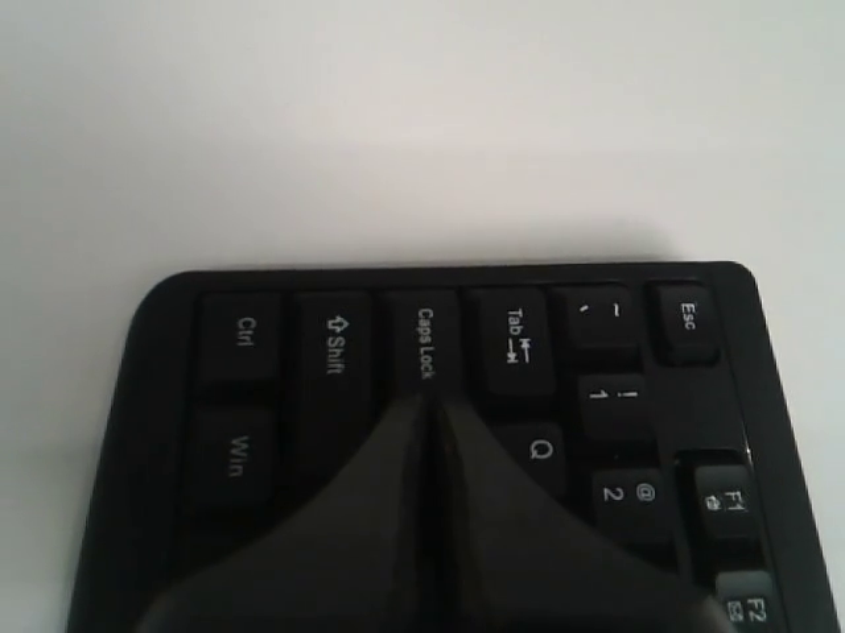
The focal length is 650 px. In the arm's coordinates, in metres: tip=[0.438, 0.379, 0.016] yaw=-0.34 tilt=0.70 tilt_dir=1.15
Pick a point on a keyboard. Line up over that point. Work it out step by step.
Keyboard: pixel (623, 381)
Going straight down, the gripper lands at: (419, 479)
Error right in the image ≈ 0.040 m
Error up in the image ≈ 0.018 m
Image right, in the arm's axes = (cos(yaw), sin(yaw)) = (cos(-0.34), sin(-0.34)) = (0.943, -0.333)
Image up, in the arm's axes = (-sin(yaw), cos(yaw)) = (0.333, 0.943)
Move = error right × image right + error up × image up = 0.040 × (0.943, -0.333) + 0.018 × (0.333, 0.943) = (0.044, 0.004) m
New position = tip + move = (0.438, 0.379) + (0.044, 0.004) = (0.482, 0.383) m
Distance to move = √(0.044² + 0.004²) = 0.044 m
Already lined up (within 0.02 m)? 0.044 ≥ 0.02, so no
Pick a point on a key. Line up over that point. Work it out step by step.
Key: pixel (239, 323)
Going straight down, the gripper lands at: (419, 479)
Error right in the image ≈ -0.039 m
Error up in the image ≈ 0.030 m
Image right, in the arm's axes = (cos(yaw), sin(yaw)) = (cos(-0.34), sin(-0.34)) = (0.943, -0.333)
Image up, in the arm's axes = (-sin(yaw), cos(yaw)) = (0.333, 0.943)
Move = error right × image right + error up × image up = -0.039 × (0.943, -0.333) + 0.030 × (0.333, 0.943) = (-0.027, 0.041) m
New position = tip + move = (0.438, 0.379) + (-0.027, 0.041) = (0.411, 0.420) m
Distance to move = √((-0.027)² + 0.041²) = 0.049 m
Already lined up (within 0.02 m)? 0.049 ≥ 0.02, so no
